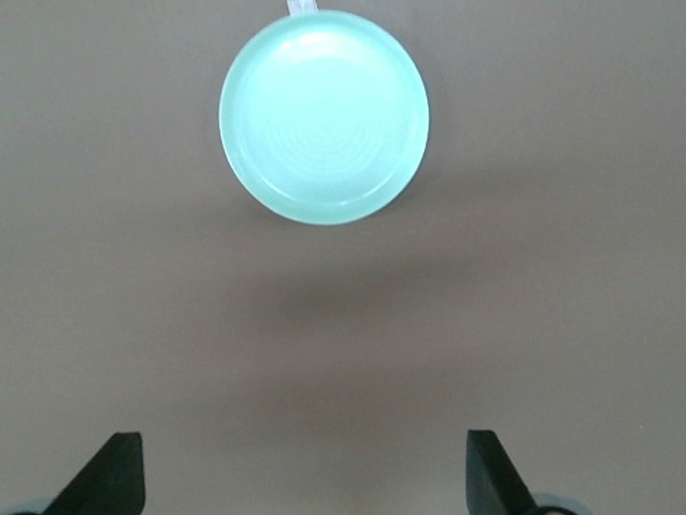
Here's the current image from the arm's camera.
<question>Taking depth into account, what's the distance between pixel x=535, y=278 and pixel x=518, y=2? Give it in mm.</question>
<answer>253 mm.</answer>
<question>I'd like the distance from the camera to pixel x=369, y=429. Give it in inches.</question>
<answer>23.2 in.</answer>
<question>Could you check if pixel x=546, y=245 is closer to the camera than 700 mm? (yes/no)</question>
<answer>Yes.</answer>
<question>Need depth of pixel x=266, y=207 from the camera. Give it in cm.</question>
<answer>51.9 cm.</answer>
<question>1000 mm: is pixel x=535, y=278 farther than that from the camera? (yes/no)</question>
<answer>No.</answer>
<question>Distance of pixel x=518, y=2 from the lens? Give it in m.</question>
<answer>0.461 m.</answer>
